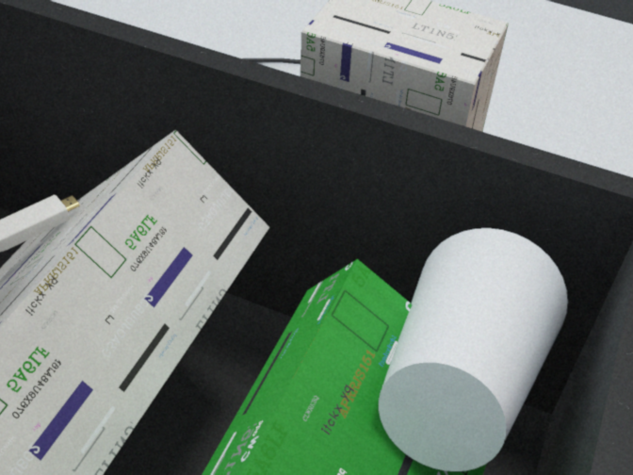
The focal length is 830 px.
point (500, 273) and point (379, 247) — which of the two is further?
point (379, 247)

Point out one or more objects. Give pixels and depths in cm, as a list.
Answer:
- plug [27,222]: 39.2 cm
- cup [471,348]: 28.6 cm

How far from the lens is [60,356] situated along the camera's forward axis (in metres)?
0.309

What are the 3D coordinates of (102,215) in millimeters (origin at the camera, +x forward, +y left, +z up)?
(338, 87, 9)

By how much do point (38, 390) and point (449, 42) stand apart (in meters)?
0.262

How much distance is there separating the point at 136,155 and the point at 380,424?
226mm

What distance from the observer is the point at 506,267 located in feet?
1.075

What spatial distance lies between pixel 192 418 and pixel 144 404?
0.130 m

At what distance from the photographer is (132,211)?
34.8 centimetres

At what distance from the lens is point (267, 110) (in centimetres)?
39.3

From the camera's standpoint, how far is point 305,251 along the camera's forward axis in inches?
17.80

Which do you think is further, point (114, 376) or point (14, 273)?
point (14, 273)

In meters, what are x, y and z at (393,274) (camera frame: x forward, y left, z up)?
(0.435, -0.041, -0.020)

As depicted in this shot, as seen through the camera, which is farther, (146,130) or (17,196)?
(17,196)

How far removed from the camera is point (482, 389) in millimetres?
277

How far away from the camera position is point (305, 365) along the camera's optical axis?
29.7cm

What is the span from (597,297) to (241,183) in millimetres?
188

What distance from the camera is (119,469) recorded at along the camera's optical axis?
43.0 centimetres
